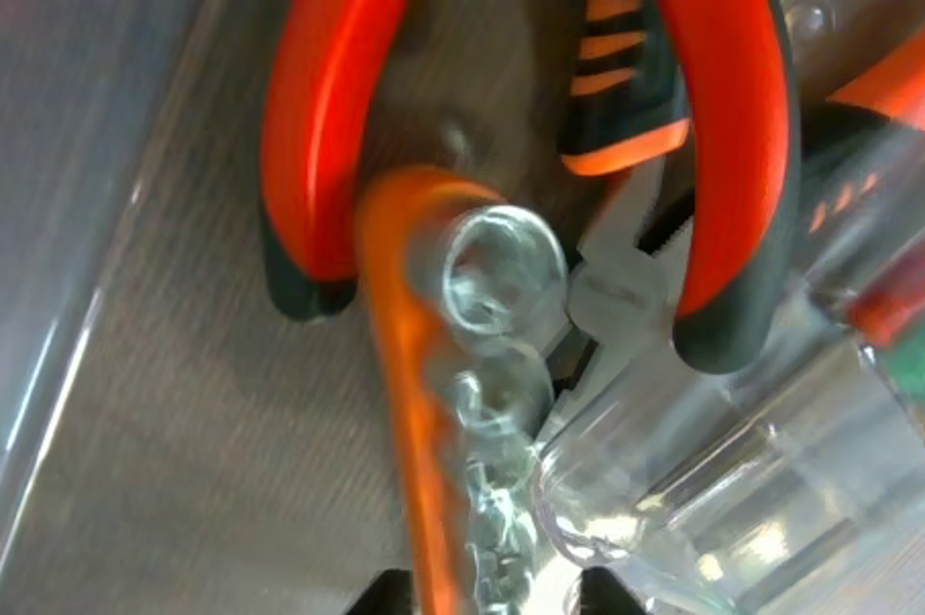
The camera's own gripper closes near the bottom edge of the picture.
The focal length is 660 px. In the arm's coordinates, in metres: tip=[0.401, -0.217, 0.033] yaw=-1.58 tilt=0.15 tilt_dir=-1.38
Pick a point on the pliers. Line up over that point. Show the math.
Pliers: pixel (728, 37)
Going straight down, the gripper lands at: (466, 455)
Error right in the picture ≈ 0.024 m
Error up in the picture ≈ 0.073 m
Picture right, in the arm's axes = (cos(yaw), sin(yaw)) = (cos(-1.58), sin(-1.58)) = (-0.009, -1.000)
Picture up, in the arm's axes = (-sin(yaw), cos(yaw)) = (1.000, -0.009)
Move = error right × picture right + error up × picture up = 0.024 × (-0.009, -1.000) + 0.073 × (1.000, -0.009) = (0.073, -0.025) m
Target = tip + move = (0.401, -0.217) + (0.073, -0.025) = (0.474, -0.242) m
Length of the move = √(0.073² + (-0.025)²) = 0.077 m
Lined up before moving (within 0.02 m)? 0.077 ≥ 0.02, so no
